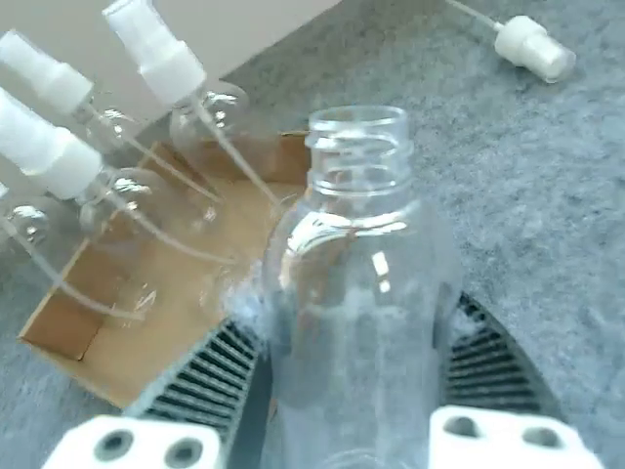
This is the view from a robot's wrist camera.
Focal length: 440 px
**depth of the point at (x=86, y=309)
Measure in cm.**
27.4 cm

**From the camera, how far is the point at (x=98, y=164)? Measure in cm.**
17.5 cm

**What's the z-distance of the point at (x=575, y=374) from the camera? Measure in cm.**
16.0 cm

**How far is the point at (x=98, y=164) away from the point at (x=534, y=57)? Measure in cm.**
22.1 cm

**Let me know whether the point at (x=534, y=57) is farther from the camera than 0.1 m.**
yep

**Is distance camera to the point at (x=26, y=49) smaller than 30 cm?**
yep

